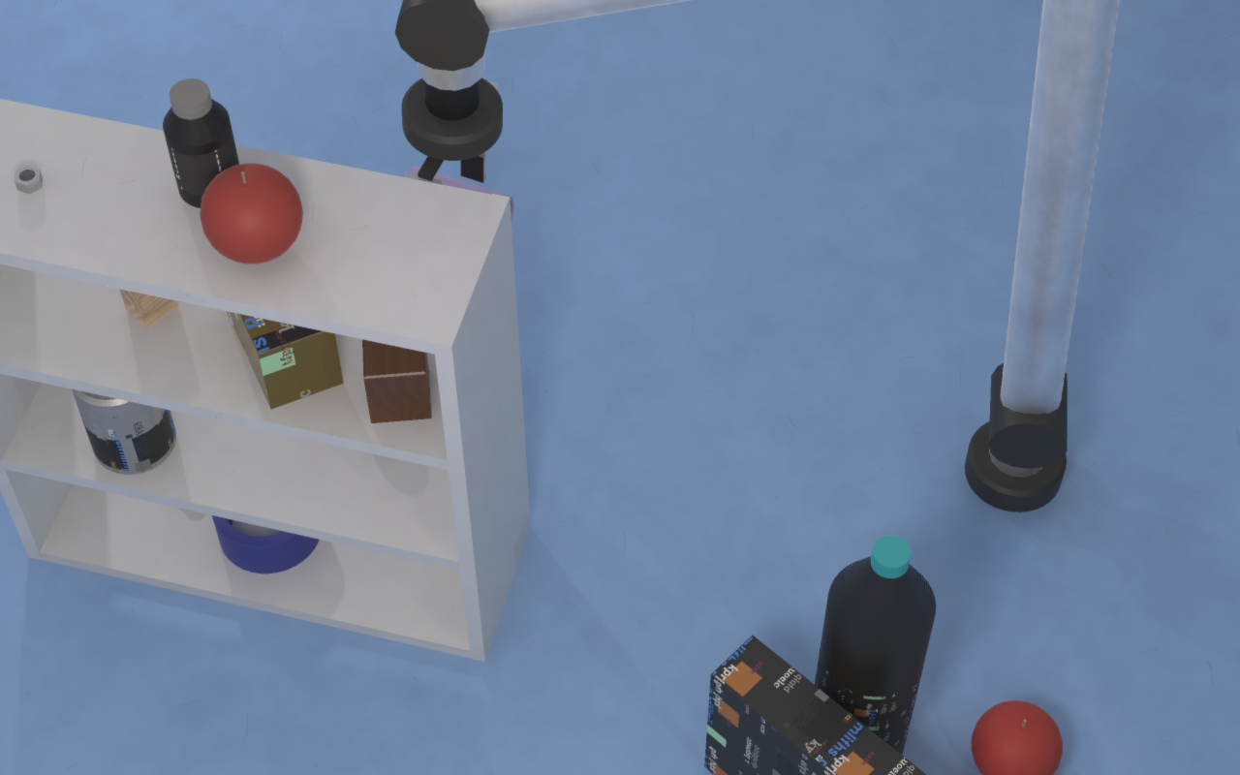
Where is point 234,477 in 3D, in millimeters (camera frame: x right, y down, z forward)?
(-341, 79, 1865)

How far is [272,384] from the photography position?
1695mm

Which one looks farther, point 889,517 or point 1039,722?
point 889,517

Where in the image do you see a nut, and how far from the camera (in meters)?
(27, 174), 1.662 meters

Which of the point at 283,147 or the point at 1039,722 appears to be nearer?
the point at 1039,722

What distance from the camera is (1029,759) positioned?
1814 mm

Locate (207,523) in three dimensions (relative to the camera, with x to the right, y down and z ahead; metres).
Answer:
(-0.395, 0.130, 2.019)

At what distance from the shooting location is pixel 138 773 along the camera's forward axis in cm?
187.7

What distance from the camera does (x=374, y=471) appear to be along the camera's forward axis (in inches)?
73.58

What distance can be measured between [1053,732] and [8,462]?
95.1 cm

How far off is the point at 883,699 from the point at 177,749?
634 mm

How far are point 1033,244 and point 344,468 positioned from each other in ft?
2.067

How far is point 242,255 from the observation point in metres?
1.576

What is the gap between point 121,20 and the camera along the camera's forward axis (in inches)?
96.52

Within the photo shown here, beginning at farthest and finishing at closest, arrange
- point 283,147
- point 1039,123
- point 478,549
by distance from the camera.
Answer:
point 283,147
point 478,549
point 1039,123

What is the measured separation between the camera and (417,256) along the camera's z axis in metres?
1.617

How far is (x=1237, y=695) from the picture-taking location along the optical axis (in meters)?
1.923

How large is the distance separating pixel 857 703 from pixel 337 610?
50.6 centimetres
